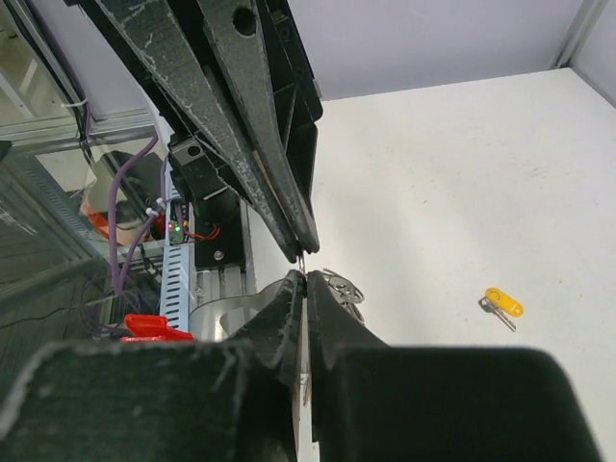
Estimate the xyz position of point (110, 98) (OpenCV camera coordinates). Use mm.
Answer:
(-384, -260, 715)

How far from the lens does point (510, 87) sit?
750mm

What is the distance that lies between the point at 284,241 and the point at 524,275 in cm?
47.3

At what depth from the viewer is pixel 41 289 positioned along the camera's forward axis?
0.86 meters

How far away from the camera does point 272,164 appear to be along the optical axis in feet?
0.42

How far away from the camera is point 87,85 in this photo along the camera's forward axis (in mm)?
686

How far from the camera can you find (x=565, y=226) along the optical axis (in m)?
0.54

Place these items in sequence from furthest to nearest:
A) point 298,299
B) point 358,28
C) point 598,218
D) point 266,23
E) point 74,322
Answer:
point 74,322 → point 358,28 → point 598,218 → point 266,23 → point 298,299

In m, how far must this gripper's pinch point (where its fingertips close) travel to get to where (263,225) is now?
0.42

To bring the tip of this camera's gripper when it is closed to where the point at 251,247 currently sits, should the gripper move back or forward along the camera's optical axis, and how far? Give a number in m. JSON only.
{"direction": "forward", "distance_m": 0.389}

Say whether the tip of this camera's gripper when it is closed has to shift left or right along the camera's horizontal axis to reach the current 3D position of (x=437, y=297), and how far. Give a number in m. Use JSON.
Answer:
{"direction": "right", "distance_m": 0.167}

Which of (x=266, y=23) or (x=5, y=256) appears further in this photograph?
(x=5, y=256)

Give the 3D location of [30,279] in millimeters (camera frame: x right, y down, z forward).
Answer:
(-619, 102, 821)

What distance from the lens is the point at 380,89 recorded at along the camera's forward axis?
0.82 metres

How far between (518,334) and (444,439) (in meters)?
0.50

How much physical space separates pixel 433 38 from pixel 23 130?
829mm

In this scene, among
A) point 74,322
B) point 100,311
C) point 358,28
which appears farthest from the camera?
point 100,311

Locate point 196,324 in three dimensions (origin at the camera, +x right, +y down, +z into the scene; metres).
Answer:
(-0.141, 0.114, 0.467)

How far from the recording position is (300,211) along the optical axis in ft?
0.43

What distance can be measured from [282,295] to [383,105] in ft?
2.26

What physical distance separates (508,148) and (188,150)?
20.90 inches

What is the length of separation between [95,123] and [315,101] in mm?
706

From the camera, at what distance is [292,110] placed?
0.16m

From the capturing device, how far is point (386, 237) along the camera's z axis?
541mm

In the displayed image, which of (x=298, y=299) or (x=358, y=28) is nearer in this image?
(x=298, y=299)

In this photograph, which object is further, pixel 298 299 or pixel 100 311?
pixel 100 311

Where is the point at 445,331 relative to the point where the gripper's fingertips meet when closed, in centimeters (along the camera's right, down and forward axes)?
(16.7, 10.2, 30.5)
